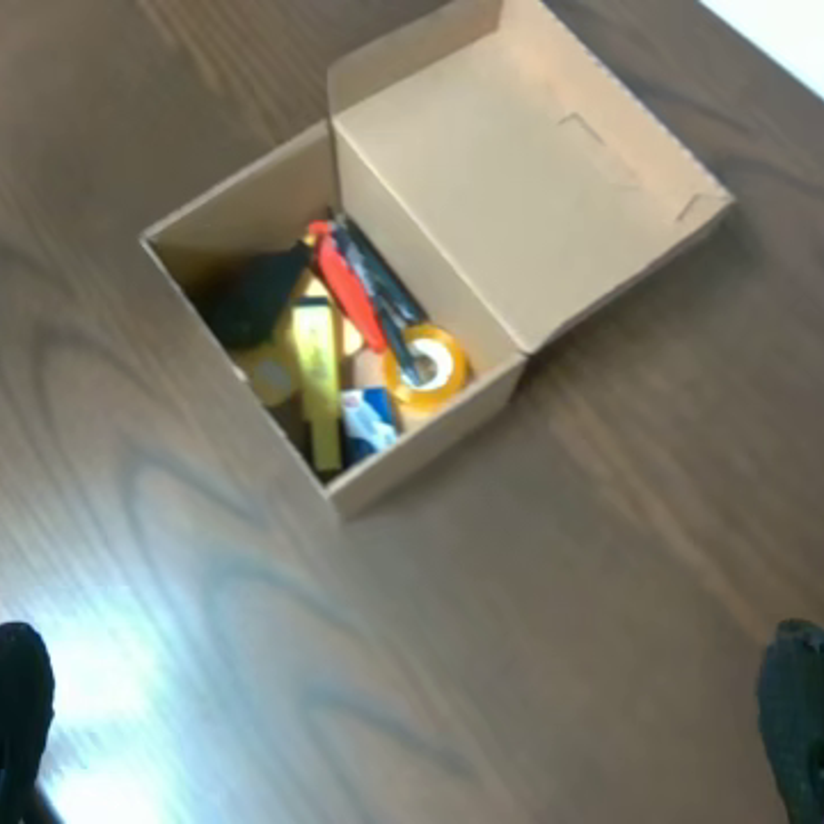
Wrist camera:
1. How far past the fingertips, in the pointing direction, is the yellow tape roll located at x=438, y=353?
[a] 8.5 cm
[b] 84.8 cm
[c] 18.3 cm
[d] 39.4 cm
d
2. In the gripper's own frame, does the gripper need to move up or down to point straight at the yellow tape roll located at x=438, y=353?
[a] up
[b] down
b
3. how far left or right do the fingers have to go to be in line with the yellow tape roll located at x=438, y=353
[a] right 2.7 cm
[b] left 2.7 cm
a
